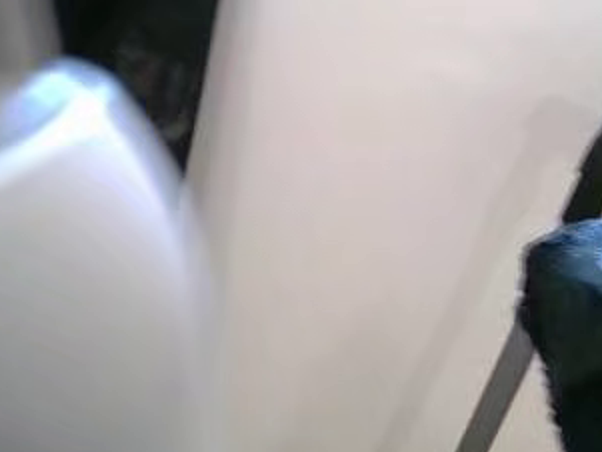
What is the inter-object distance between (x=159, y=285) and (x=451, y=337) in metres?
0.617

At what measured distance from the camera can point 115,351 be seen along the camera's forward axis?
62 mm

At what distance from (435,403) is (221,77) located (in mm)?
325

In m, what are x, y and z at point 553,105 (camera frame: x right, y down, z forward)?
(0.164, -0.080, 0.561)

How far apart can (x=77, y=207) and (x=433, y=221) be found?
1.868 ft

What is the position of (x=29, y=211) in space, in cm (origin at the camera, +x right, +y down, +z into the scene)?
(-2.0, -0.1, 6.0)

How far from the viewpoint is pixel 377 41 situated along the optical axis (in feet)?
1.846

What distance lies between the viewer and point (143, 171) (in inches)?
2.84

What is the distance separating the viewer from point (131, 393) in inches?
2.48

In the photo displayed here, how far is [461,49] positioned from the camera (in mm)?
556

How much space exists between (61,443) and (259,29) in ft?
1.747

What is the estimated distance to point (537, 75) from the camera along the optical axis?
554mm

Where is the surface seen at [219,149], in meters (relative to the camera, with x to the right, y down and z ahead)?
(-0.063, -0.058, 0.618)

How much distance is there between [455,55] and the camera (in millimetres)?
559

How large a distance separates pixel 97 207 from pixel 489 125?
0.536 metres

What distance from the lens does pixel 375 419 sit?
723mm

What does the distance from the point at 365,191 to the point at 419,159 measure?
47mm

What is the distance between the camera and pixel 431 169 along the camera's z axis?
601 mm
